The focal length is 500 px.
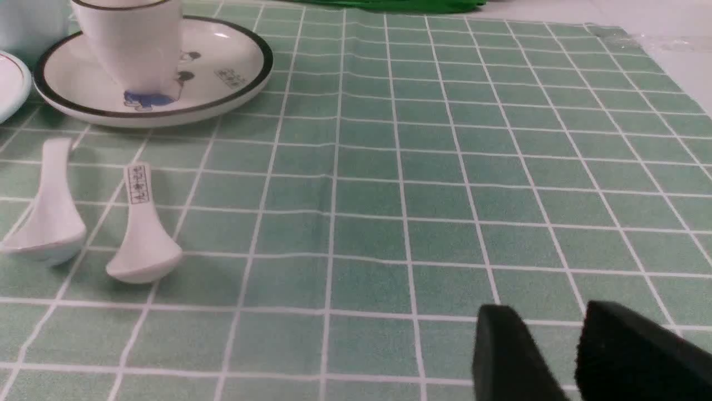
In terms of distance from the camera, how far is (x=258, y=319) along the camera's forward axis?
0.899ft

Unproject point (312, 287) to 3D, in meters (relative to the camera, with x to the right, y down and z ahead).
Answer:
(-0.031, 0.045, 0.292)

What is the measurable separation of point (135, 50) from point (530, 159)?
1.042 ft

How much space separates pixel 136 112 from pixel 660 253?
14.87 inches

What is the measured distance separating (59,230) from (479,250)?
0.836 feet

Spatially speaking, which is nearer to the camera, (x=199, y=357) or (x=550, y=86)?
(x=199, y=357)

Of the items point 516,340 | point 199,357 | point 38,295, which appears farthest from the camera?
point 38,295

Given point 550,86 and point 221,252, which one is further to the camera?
point 550,86

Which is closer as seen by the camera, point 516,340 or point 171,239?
point 516,340

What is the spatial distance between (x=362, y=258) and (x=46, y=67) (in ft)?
1.023

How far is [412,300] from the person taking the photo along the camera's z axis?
0.953 feet

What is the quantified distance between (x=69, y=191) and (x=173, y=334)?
133mm

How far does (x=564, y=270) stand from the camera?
1.039 ft

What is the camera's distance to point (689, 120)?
465 mm

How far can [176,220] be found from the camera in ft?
1.068

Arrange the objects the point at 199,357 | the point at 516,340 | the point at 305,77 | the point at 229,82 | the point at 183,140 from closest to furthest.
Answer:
the point at 516,340 → the point at 199,357 → the point at 183,140 → the point at 229,82 → the point at 305,77

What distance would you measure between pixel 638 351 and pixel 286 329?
0.660ft

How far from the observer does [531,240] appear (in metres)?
0.335

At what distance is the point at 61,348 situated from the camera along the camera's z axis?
25.2 cm

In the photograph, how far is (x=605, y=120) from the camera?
45.4 cm

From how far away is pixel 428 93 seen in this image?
0.470 m

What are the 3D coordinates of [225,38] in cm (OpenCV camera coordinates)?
(-13.8, -16.7, 49.6)

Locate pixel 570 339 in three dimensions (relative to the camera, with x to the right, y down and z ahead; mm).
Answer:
(112, 71, 278)
